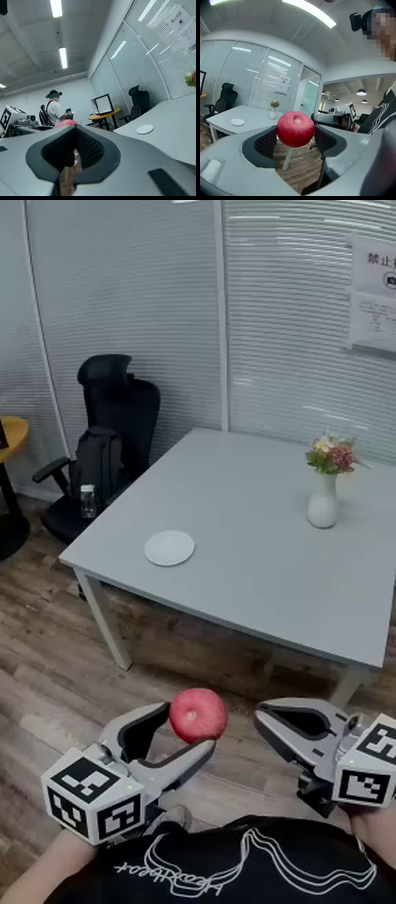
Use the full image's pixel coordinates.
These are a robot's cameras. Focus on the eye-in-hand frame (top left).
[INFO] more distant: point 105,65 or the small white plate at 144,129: point 105,65
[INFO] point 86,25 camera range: 2.10 metres
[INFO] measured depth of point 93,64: 3.28 metres
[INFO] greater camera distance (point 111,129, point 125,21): point 111,129
